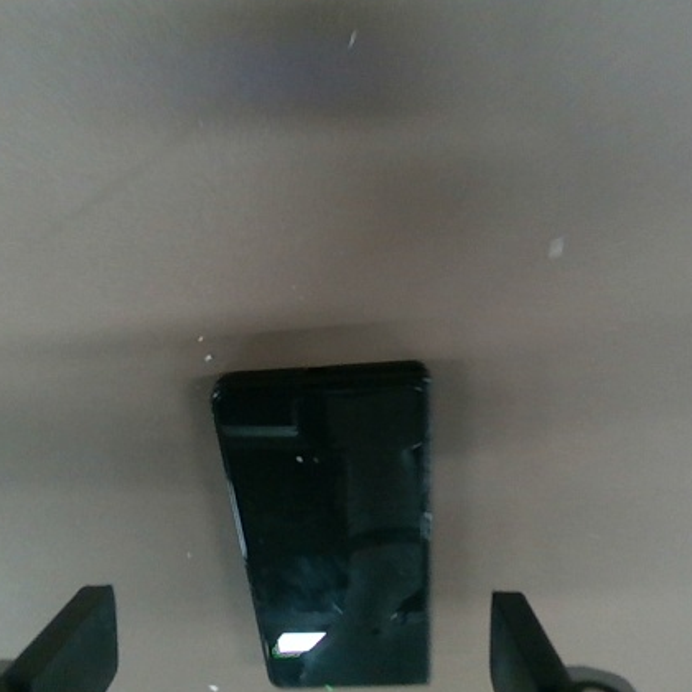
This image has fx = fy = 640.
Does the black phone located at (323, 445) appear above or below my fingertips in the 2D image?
Above.
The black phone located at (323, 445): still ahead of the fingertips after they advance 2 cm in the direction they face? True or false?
True.
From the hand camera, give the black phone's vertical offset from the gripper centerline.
3.0 cm up.
